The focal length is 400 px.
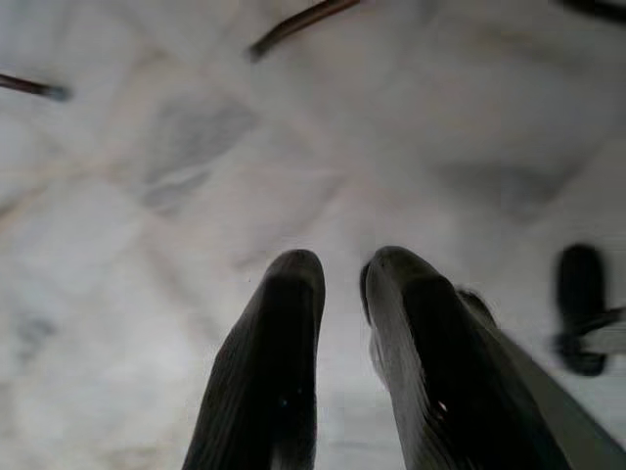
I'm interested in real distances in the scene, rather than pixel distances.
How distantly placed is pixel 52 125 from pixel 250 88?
424mm

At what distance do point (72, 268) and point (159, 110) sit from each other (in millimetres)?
356

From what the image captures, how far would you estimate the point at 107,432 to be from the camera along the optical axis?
2.520 ft

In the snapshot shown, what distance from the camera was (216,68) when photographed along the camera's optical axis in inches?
29.53

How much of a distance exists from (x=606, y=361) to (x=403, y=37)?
617 millimetres

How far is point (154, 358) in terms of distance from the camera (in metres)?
0.745

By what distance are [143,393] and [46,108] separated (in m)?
0.603

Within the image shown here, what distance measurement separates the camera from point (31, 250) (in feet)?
2.625

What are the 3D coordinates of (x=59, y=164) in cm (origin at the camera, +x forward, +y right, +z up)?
(79.6, -51.7, 14.3)

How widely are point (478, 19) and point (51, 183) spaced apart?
895 mm

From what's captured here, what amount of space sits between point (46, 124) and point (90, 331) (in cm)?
42.7

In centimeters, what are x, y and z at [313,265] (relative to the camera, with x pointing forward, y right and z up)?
(9.8, -0.1, -0.8)

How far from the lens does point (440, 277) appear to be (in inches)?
3.05

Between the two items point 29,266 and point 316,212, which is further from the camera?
point 29,266

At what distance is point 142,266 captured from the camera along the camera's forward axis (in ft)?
2.468

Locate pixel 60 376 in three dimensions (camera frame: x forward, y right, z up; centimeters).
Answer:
(78.4, -50.7, -28.0)

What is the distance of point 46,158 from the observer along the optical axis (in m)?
0.802

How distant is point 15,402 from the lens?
80.3 cm

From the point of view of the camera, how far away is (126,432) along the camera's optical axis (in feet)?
2.494
